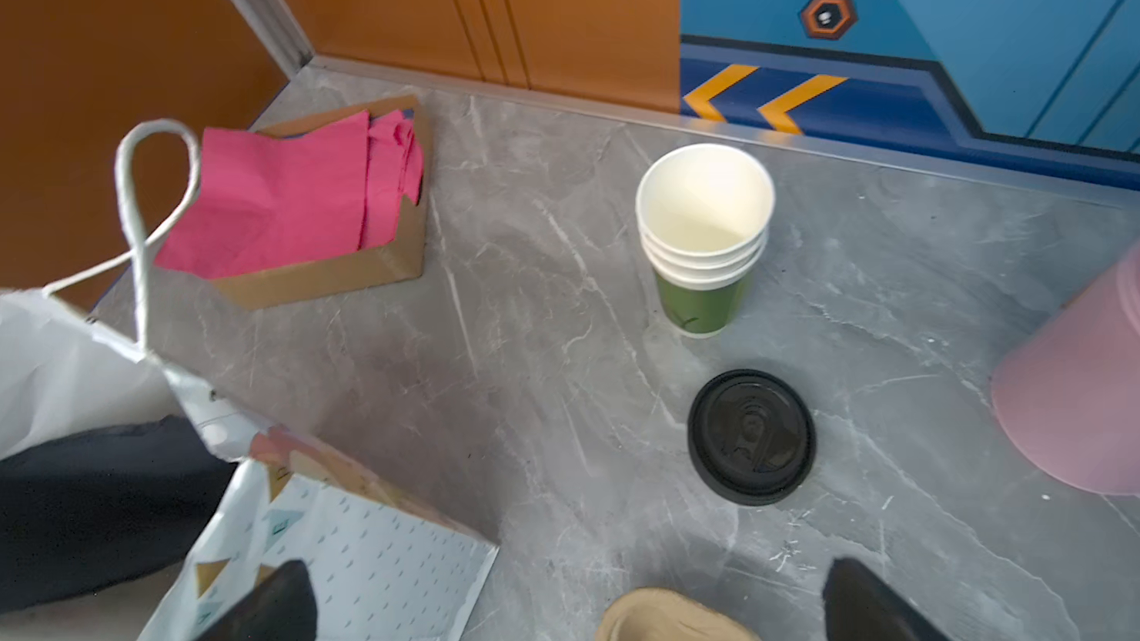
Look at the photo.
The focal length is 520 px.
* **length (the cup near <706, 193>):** 5.4 in.
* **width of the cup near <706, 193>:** 3.2 in.
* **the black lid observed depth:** 14.5 in.
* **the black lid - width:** 3.4 in.
